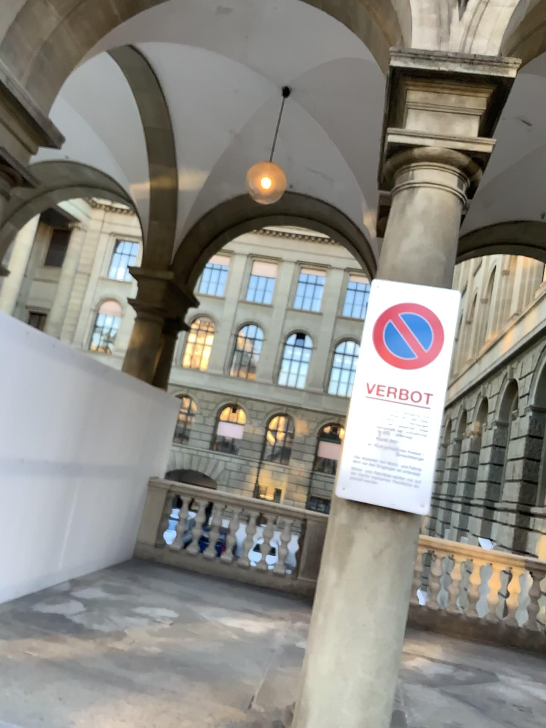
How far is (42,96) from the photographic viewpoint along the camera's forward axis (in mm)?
4297

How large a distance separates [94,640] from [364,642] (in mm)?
2392

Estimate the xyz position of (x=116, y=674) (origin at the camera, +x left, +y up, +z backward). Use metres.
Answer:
(0.95, -1.94, -3.73)

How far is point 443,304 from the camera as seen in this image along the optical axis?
278cm

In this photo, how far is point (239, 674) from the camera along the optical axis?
13.7ft

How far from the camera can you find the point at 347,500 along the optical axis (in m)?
2.69

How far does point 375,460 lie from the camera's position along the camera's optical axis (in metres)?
2.67

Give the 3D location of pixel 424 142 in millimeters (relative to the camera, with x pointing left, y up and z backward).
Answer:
(-732, 1033, -2947)

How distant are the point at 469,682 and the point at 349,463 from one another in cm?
339

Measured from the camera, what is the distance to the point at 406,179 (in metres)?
2.96

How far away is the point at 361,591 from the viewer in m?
2.60

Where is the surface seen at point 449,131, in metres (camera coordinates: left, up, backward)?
(-0.86, 1.09, -2.96)

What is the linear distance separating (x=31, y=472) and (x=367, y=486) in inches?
128

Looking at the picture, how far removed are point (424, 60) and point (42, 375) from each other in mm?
3500

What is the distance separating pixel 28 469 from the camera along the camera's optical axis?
484 cm

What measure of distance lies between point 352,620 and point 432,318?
53.3 inches

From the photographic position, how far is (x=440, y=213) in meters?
2.97

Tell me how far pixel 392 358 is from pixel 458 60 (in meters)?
1.50
